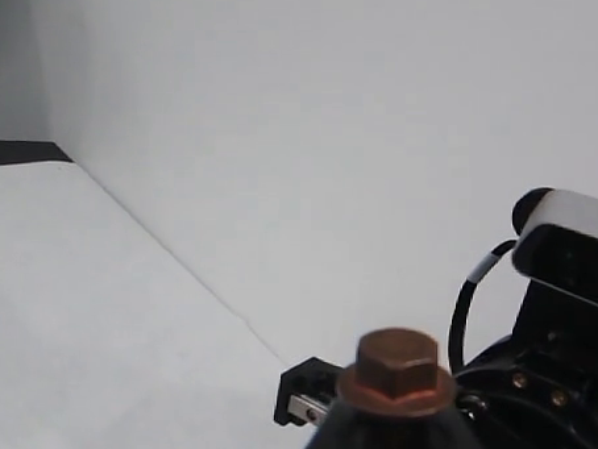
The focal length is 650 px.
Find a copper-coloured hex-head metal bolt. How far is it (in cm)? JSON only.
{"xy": [394, 377], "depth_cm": 9.7}
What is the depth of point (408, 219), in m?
0.698
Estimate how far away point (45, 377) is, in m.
0.499
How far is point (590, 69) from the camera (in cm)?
60.0
